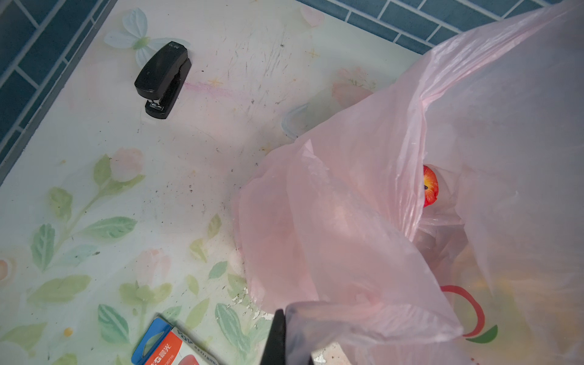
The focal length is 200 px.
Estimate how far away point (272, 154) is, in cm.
32.2
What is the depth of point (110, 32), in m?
0.319
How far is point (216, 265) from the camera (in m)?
0.267
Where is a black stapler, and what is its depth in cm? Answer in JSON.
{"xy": [159, 82], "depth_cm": 26.7}
